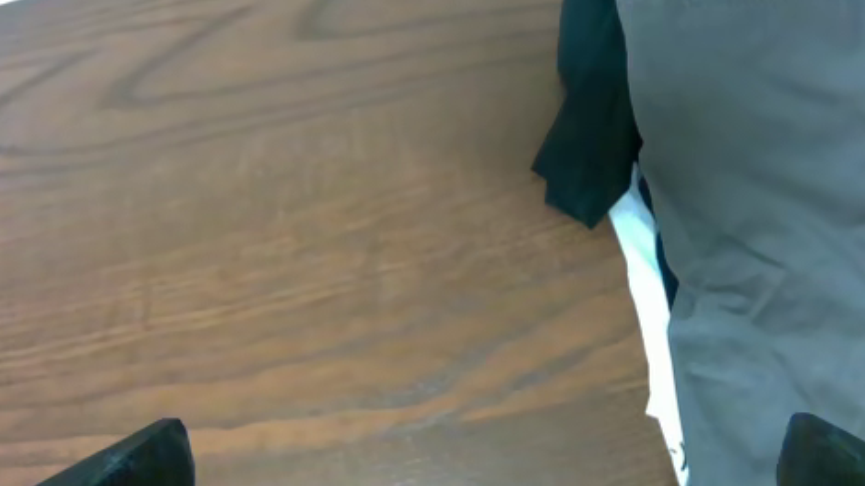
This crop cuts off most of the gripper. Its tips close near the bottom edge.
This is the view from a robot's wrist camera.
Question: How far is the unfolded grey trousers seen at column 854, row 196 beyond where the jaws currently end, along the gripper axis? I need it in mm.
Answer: 175 millimetres

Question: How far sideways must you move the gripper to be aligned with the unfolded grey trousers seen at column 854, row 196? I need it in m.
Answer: Right 0.162 metres

